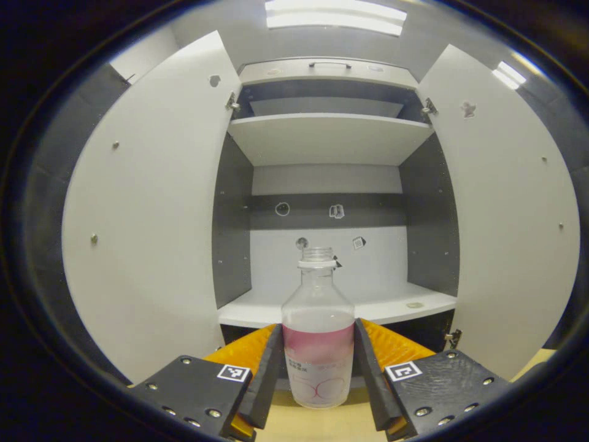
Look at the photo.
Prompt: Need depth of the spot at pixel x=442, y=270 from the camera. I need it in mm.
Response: ~365 mm

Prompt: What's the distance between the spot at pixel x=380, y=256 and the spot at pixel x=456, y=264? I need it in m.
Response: ~0.296 m

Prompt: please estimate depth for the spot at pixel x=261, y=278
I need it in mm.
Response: ~611 mm

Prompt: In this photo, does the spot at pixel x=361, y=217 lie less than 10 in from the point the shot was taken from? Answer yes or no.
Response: no

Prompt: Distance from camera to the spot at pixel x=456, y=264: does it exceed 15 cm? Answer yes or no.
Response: yes

